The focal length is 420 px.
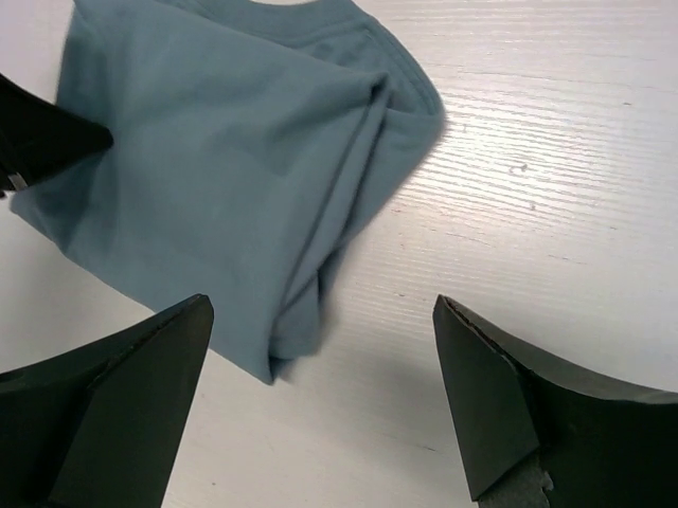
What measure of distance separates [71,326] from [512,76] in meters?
0.394

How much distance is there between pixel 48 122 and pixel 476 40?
28.6 centimetres

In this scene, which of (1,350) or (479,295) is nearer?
(479,295)

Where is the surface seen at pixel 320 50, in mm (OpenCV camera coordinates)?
(-12, -137, 268)

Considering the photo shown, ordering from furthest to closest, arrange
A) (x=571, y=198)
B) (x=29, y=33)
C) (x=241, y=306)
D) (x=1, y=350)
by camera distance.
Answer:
(x=1, y=350)
(x=29, y=33)
(x=241, y=306)
(x=571, y=198)

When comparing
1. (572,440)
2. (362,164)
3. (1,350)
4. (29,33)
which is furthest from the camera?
(1,350)

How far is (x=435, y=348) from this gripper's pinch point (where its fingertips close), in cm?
12.7

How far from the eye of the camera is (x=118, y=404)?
0.087 m

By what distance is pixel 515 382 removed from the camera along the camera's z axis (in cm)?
8.3

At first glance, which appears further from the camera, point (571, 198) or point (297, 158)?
point (297, 158)

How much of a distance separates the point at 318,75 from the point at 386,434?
234 mm

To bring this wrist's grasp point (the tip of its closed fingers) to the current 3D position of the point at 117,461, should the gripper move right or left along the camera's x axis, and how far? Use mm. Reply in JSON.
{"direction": "left", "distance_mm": 41}

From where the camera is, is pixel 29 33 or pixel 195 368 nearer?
pixel 195 368

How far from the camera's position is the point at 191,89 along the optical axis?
0.298 metres

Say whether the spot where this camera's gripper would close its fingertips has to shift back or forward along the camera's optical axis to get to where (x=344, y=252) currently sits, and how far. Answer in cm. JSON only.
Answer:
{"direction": "forward", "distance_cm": 12.0}

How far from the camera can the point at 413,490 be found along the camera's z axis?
261mm

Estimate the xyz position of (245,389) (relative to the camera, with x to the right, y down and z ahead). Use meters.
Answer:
(-0.069, 0.095, 0.302)

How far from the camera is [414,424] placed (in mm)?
259

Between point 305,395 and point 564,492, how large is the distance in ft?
0.756

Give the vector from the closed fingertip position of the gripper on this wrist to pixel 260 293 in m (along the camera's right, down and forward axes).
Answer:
(-0.047, 0.006, 0.131)

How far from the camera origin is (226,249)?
29.9 centimetres

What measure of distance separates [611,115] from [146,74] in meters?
0.314

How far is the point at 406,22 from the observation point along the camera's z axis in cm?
24.9

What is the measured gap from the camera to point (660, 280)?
0.689 feet

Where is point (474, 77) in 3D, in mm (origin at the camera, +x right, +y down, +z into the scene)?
(77, -105, 237)

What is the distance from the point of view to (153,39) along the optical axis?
1.028ft

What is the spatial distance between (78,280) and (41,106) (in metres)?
0.147
